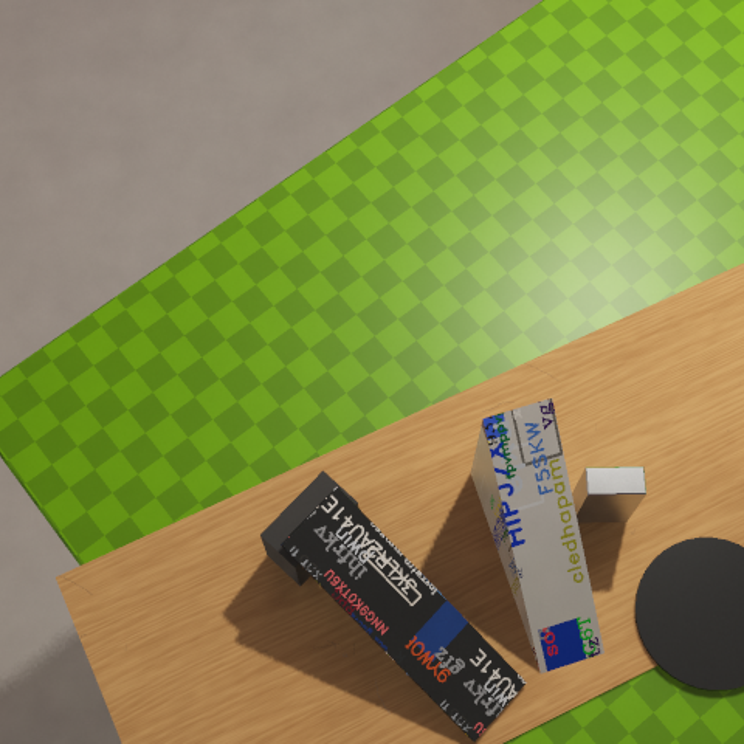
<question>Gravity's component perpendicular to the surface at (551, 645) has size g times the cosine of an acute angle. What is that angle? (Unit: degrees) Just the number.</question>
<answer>40</answer>
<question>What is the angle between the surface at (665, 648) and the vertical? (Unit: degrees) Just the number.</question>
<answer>90</answer>
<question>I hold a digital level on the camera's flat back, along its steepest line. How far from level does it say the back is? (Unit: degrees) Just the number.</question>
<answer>20</answer>
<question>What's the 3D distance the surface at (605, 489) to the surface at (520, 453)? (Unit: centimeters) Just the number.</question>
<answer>6.4</answer>
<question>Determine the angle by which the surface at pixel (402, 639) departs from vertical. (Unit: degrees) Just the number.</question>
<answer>68</answer>
